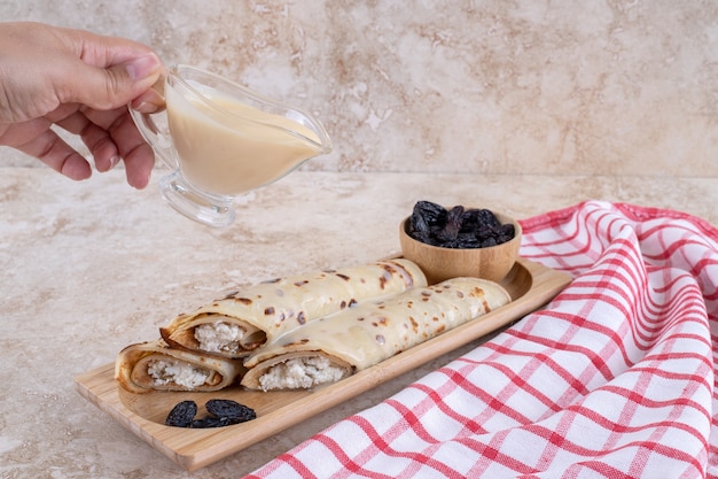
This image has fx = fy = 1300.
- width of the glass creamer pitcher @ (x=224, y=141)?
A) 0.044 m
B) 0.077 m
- B
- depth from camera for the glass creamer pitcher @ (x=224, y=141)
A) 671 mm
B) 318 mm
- A
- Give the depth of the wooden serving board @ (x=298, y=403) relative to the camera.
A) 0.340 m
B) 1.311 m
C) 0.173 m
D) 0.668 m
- D
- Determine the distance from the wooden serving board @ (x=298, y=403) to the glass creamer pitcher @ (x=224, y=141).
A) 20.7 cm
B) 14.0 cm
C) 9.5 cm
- B
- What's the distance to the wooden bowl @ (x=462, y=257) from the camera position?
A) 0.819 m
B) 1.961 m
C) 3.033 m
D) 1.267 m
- A
